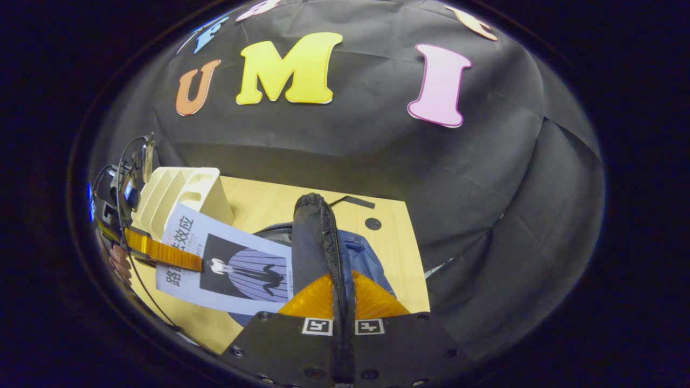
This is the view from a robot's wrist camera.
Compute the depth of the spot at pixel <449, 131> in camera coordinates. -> 408 millimeters.
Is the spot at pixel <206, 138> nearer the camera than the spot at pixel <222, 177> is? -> Yes.
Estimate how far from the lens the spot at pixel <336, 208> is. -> 626 millimeters.
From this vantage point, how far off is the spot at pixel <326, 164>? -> 584 millimeters.
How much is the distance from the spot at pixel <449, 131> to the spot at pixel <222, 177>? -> 935 millimeters.
